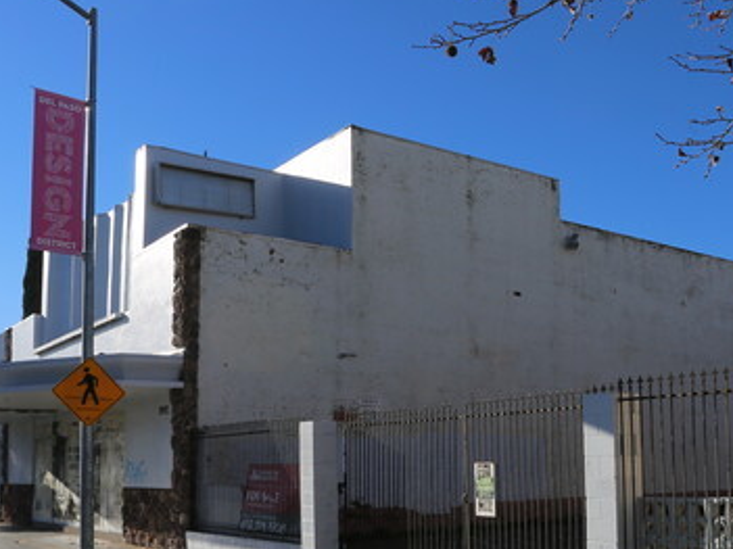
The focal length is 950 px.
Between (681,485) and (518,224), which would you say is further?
(518,224)

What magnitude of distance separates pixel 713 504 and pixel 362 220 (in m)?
13.5

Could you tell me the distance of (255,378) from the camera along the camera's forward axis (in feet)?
62.6

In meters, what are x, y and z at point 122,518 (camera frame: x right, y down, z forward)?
(-5.22, 5.35, 21.06)

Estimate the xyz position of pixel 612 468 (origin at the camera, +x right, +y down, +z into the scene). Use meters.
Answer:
(2.42, 1.90, 8.98)

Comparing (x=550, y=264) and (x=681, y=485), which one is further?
(x=550, y=264)

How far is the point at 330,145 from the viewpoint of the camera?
22339mm

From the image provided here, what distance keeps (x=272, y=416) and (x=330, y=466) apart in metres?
5.54

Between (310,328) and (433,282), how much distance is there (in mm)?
3241

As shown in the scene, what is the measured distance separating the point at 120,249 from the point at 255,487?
34.1 feet

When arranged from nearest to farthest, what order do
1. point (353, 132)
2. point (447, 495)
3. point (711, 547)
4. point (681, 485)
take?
point (711, 547)
point (681, 485)
point (447, 495)
point (353, 132)

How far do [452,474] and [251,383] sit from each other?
7.01m

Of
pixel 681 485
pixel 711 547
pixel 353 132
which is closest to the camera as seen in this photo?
pixel 711 547

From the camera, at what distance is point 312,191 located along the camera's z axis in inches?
902

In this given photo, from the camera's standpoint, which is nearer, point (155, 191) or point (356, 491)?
point (356, 491)

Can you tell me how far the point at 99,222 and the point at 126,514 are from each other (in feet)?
29.4

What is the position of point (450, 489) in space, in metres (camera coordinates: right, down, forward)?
(1.16, 2.98, 12.91)

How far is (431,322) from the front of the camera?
21.2 metres

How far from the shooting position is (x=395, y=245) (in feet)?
69.3

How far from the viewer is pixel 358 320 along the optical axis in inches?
803

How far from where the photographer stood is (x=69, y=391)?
1382cm

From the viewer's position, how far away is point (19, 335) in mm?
32906

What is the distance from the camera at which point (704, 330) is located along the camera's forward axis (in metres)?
25.9
